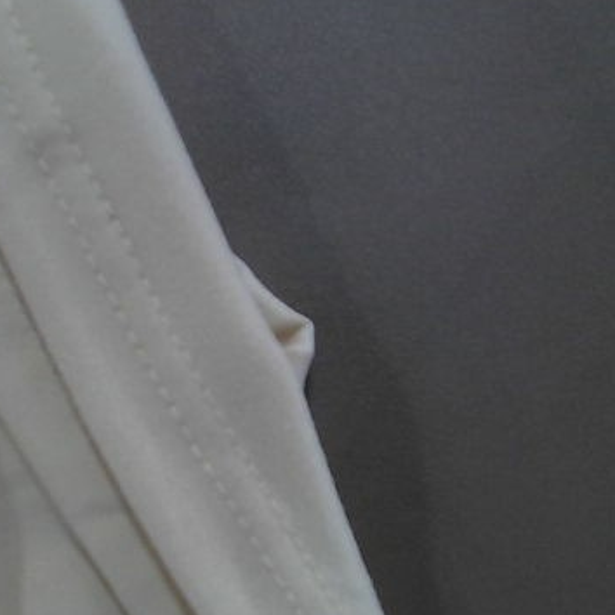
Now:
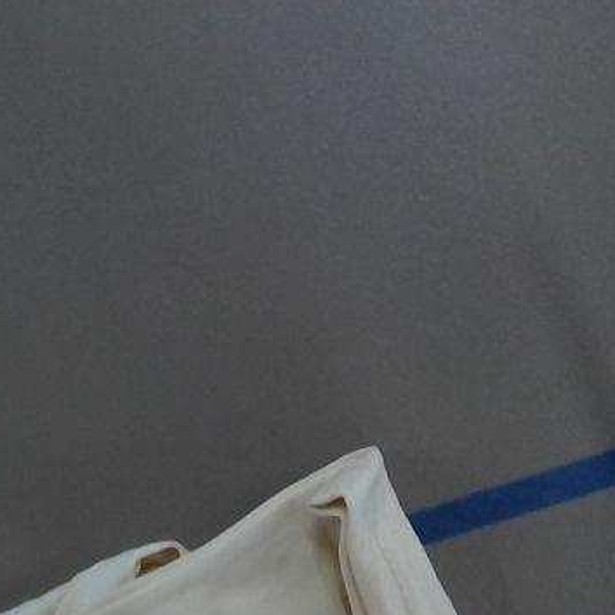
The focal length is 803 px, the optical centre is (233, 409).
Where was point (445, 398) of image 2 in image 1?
out of view
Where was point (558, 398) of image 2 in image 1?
out of view
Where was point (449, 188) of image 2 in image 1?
out of view
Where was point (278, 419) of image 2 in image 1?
out of view
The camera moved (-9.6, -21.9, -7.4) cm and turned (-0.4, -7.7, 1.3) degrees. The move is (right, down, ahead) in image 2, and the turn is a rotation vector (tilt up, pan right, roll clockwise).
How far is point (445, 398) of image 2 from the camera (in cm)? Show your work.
Same point in image 1: out of view, so can't triangulate
Depth by eye: about 22.9 cm
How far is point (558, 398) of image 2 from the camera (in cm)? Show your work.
Same point in image 1: out of view, so can't triangulate
Depth by eye: about 22.4 cm
